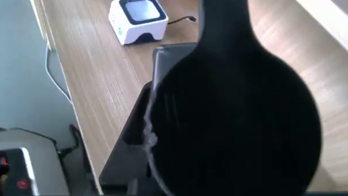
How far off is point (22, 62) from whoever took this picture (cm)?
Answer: 106.0 centimeters
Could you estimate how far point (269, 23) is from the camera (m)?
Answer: 0.491 meters
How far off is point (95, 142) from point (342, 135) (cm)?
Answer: 51.1 centimeters
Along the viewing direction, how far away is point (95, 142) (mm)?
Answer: 316 millimeters
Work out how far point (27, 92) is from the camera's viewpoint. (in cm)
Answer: 98.4 centimeters
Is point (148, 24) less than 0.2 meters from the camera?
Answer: No
